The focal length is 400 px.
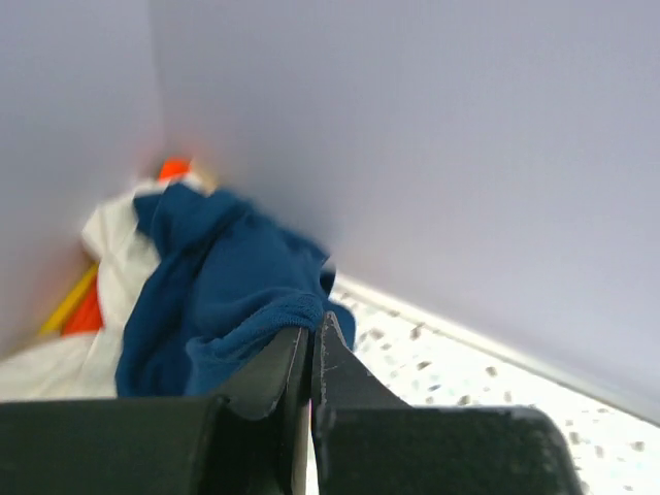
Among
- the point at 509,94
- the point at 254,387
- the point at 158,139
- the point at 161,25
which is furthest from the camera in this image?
the point at 158,139

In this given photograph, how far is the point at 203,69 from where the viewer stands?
15.69 inches

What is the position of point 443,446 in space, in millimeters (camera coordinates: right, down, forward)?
(8, 15, 31)

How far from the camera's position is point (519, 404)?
23.01 inches

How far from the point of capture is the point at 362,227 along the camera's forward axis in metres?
0.516

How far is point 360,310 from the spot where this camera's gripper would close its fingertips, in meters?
0.456

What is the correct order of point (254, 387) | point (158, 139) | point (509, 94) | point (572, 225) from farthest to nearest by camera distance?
point (158, 139) > point (572, 225) > point (509, 94) > point (254, 387)

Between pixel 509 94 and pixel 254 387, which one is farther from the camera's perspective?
pixel 509 94

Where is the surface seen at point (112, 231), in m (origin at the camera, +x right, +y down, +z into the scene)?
(-0.243, -0.021, 0.433)

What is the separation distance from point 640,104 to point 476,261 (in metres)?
0.242

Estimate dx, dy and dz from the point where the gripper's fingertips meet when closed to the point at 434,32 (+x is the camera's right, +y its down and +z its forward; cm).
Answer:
(8.2, -18.8, 15.0)

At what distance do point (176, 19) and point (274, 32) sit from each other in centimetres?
9.9

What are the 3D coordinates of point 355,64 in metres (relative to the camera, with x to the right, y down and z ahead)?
(0.016, -0.159, 0.340)

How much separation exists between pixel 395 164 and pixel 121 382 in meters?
0.334

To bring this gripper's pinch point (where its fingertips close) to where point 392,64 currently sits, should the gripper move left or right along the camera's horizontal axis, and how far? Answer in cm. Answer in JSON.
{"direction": "right", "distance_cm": 5.4}

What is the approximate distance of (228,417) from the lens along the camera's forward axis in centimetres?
4.0

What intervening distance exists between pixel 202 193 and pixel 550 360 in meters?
0.566

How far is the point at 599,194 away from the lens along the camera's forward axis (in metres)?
0.363

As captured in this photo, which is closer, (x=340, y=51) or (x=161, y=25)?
(x=340, y=51)

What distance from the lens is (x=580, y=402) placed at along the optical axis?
1.998 ft

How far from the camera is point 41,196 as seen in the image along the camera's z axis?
35.1 centimetres

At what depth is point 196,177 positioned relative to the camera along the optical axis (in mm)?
532

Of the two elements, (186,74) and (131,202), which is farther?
(131,202)

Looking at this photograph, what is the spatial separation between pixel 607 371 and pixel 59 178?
0.751 metres

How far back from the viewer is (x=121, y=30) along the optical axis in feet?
1.161

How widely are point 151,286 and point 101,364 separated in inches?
3.34

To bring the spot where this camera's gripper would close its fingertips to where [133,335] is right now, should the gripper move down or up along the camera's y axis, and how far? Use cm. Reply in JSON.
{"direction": "down", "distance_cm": 5.5}
